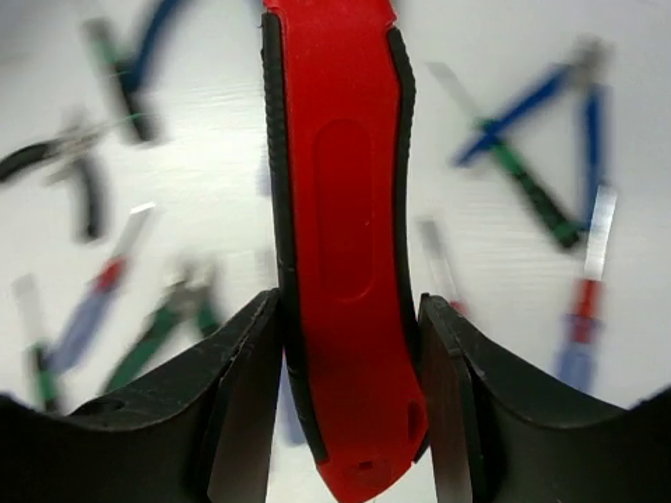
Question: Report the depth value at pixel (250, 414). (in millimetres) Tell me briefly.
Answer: Seen from the camera, pixel (250, 414) lies at a depth of 103 mm.

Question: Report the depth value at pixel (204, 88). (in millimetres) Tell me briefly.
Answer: Seen from the camera, pixel (204, 88) lies at a depth of 376 mm.

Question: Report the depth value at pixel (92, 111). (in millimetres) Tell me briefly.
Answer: Seen from the camera, pixel (92, 111) lies at a depth of 391 mm.

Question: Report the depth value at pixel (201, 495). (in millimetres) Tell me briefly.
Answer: Seen from the camera, pixel (201, 495) lies at a depth of 74 mm.

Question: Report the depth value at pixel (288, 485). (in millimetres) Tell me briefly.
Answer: Seen from the camera, pixel (288, 485) lies at a depth of 358 mm.

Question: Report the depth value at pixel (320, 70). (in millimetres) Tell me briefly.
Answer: Seen from the camera, pixel (320, 70) lies at a depth of 111 mm.

